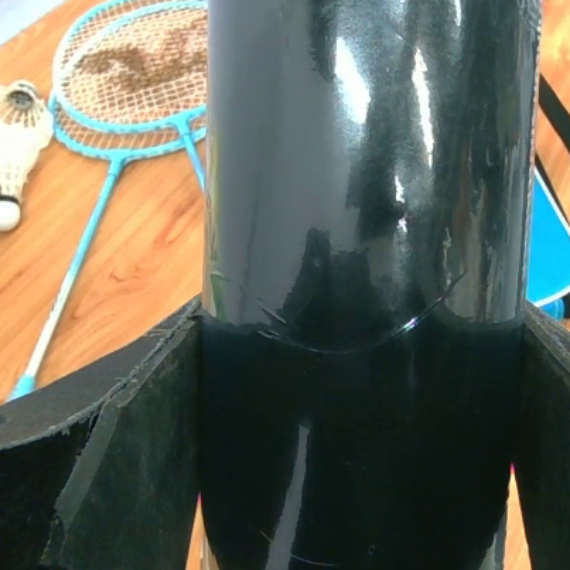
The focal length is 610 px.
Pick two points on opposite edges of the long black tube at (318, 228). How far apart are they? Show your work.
Physical size ≈ 5.7 cm
Endpoints: (206, 226), (526, 233)
Size in pixels = √((526 − 206)² + (233 − 226)²) = 320 px
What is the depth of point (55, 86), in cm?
58.7
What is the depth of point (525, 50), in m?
0.104
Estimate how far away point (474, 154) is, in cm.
9.8
